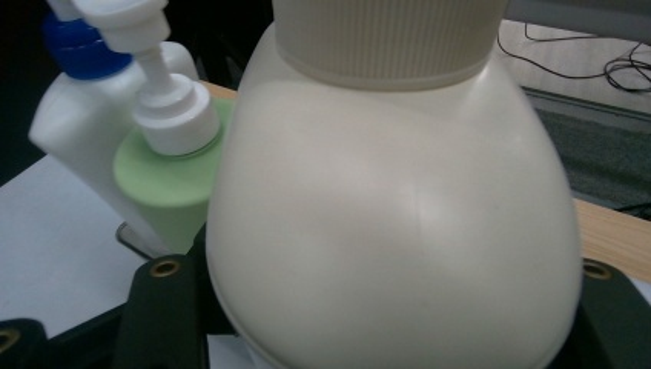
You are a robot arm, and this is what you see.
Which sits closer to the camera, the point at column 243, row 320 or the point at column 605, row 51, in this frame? the point at column 243, row 320
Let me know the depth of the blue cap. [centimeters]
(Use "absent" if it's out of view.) 16.8 cm
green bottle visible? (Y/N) Y
